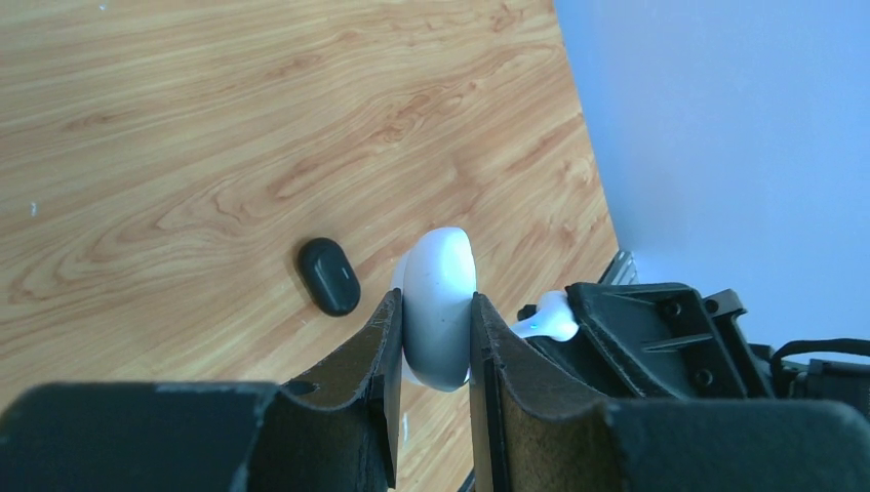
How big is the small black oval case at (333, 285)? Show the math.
True size ≈ 6.5 cm
Edge pixels: (310, 240), (347, 313)
Apparent size = √((347 - 310)² + (313 - 240)²) = 82 px
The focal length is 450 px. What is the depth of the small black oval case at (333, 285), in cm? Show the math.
Depth = focal length × true size / apparent size = 450 × 6.5 / 82 = 35.7 cm
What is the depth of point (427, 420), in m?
0.445
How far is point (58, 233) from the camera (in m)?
0.244
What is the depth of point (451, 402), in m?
0.472
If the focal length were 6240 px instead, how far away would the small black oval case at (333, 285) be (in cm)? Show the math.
Depth = focal length × true size / apparent size = 6240 × 6.5 / 82 = 494.6 cm
